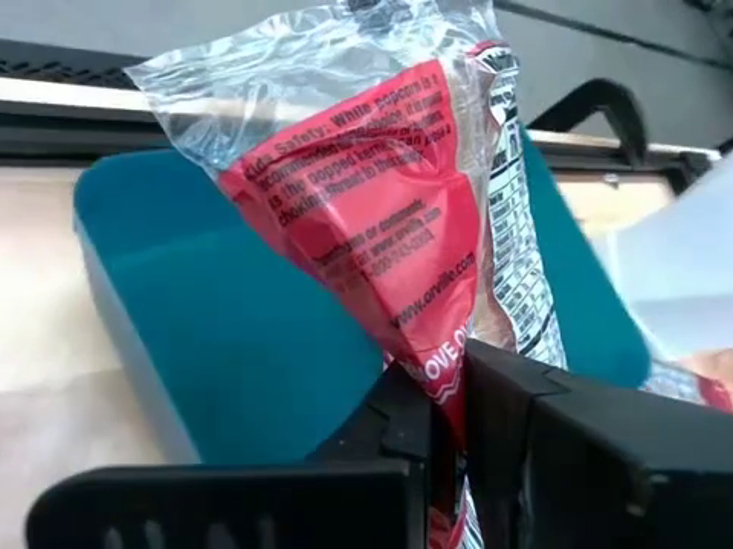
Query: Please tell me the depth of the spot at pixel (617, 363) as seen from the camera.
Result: 28.8 cm
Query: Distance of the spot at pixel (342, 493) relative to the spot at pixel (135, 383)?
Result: 20.1 cm
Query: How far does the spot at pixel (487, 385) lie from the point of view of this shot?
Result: 7.5 cm
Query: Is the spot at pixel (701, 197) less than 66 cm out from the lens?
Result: Yep
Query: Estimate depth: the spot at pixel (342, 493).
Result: 3.6 cm
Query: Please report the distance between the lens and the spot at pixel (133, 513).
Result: 3.8 cm
